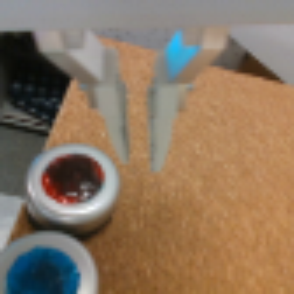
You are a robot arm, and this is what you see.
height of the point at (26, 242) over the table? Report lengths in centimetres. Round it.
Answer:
4
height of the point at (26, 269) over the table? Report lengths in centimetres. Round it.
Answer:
4
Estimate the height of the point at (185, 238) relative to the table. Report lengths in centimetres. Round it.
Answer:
0
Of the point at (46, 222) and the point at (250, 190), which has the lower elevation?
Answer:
point at (250, 190)
